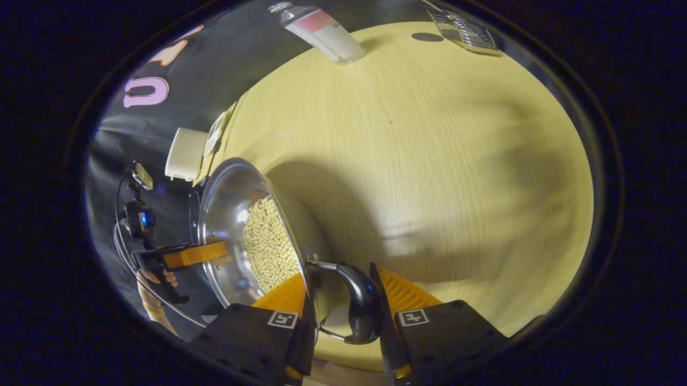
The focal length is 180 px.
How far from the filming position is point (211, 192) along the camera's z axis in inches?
8.05

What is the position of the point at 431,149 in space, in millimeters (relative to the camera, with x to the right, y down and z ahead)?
(80, -50, 137)

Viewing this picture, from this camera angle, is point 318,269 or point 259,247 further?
point 259,247

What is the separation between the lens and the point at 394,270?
145mm

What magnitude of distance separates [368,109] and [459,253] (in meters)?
0.191

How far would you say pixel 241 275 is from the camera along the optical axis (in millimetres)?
241

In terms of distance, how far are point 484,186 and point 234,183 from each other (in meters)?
0.285

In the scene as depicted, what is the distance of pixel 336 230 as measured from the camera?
180mm

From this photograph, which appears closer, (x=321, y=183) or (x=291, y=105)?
(x=321, y=183)

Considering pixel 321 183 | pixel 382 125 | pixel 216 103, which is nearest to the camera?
pixel 382 125

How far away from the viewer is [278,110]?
263mm

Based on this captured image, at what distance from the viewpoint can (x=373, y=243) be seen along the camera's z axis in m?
0.158

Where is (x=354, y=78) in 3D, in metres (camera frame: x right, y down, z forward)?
(0.015, -0.188, 0.186)

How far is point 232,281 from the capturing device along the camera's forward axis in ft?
0.739

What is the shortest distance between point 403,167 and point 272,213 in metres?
0.172

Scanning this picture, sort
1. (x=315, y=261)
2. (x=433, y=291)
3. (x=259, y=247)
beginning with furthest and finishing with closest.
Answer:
(x=259, y=247) → (x=433, y=291) → (x=315, y=261)

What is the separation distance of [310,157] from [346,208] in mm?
89

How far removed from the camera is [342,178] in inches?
7.16

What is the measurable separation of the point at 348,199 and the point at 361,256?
68mm

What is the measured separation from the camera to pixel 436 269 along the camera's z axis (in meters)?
0.125

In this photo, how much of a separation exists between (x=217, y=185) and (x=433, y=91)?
307mm

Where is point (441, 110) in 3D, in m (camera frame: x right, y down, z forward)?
(0.098, -0.099, 0.131)

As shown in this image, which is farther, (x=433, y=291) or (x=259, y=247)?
(x=259, y=247)
